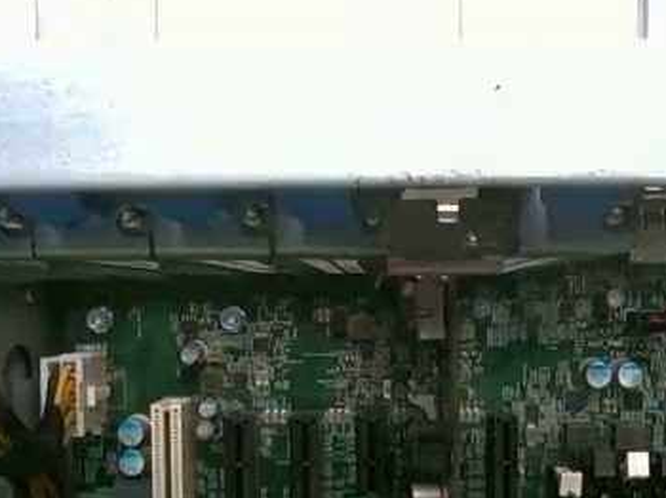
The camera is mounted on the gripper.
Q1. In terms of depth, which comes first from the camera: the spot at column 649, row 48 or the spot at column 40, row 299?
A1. The spot at column 649, row 48

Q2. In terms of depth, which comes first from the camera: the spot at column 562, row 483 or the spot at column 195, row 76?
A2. The spot at column 195, row 76

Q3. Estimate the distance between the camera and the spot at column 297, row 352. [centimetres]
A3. 23.4 cm

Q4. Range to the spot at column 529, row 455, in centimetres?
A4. 22.6 cm

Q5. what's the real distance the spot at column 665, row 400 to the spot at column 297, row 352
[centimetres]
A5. 11.7 cm

